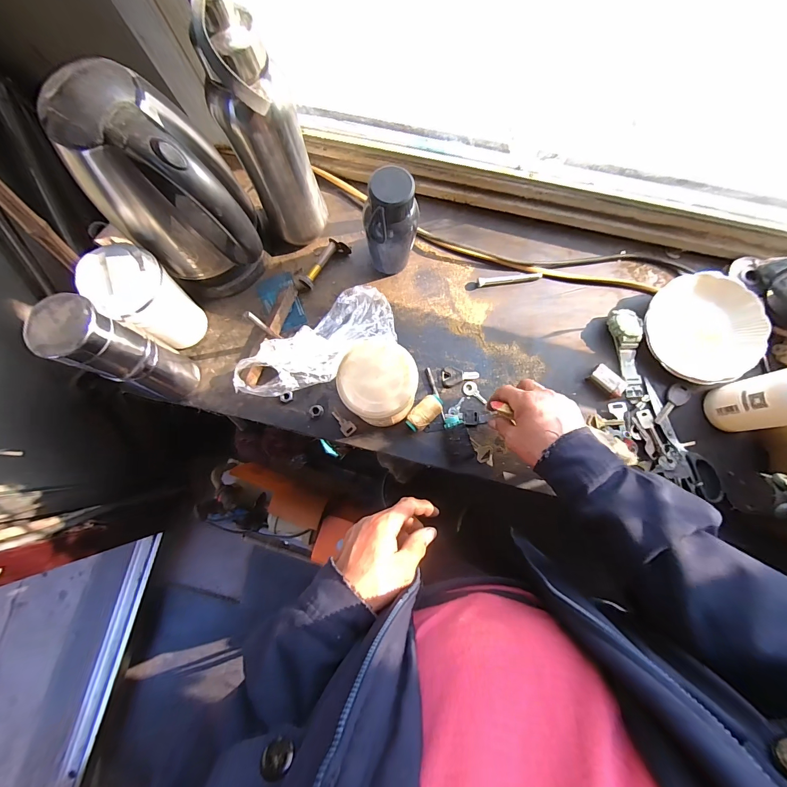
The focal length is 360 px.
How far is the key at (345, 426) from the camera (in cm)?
48.5
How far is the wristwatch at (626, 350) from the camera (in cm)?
48.9
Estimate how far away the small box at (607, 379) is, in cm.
48.4
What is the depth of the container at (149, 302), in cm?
44.4
